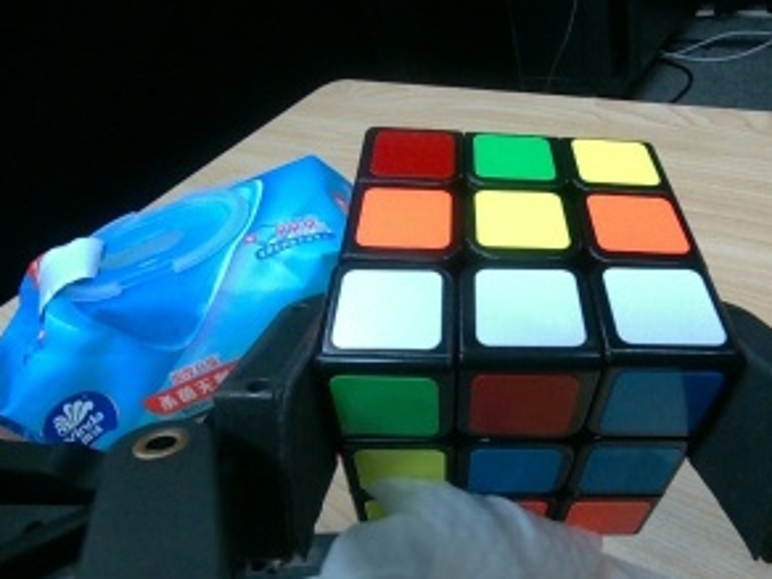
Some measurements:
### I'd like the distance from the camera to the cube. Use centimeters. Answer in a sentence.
The photo places the cube at a depth of 8 centimeters.

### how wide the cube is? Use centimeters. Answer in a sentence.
The real width of the cube is roughly 6 centimeters.

